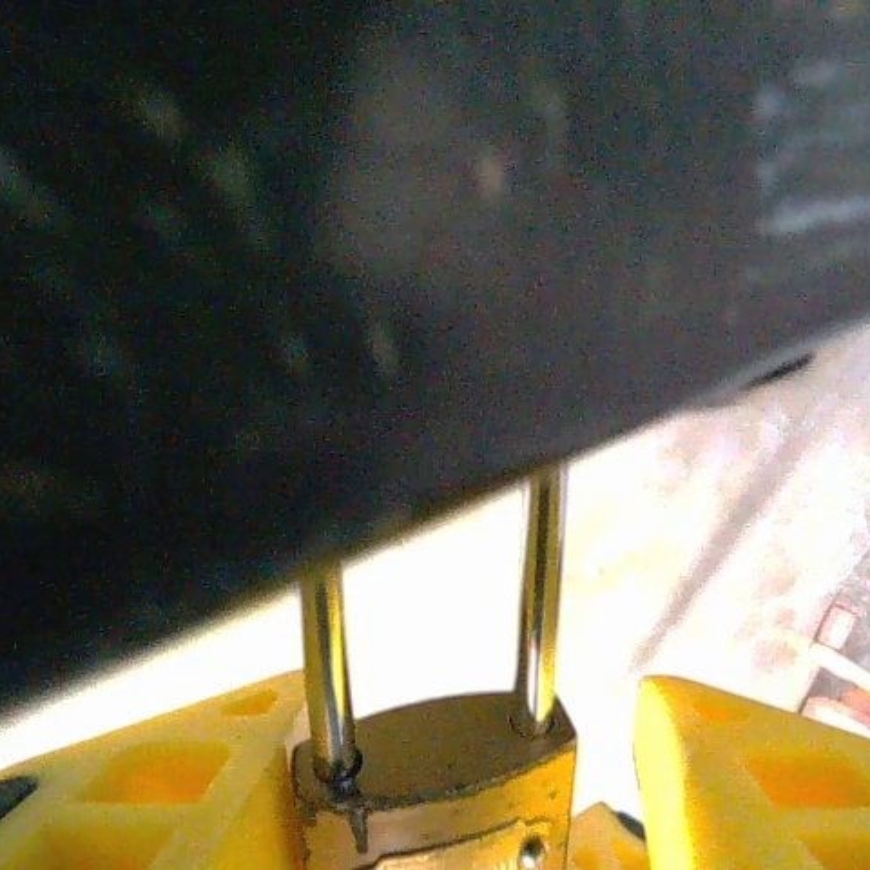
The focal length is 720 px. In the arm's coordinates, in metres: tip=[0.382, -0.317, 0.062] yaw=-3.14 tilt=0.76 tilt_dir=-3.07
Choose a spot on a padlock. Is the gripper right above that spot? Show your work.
Padlock: at (446, 780)
Going straight down, the gripper lands at: (483, 701)
Offset right in the image ~ -0.015 m
Offset up in the image ~ 0.006 m, ignoring height (the point only appears below the landing spot because of the viewpoint)
Image right, in the arm's axes = (cos(yaw), sin(yaw)) = (cos(-3.14), sin(-3.14)) = (-1.000, -0.002)
Image up, in the arm's axes = (-sin(yaw), cos(yaw)) = (0.002, -1.000)
Move = offset right * image right + offset up * image up = -0.015 * (-1.000, -0.002) + 0.006 * (0.002, -1.000) = (0.015, -0.006) m
Target = tip + move = (0.382, -0.317) + (0.015, -0.006) = (0.397, -0.323) m
Distance to move = sqrt(0.015**2 + (-0.006)**2) = 0.016 m
Lined up (within 0.02 m)? 0.016 < 0.02, so yes
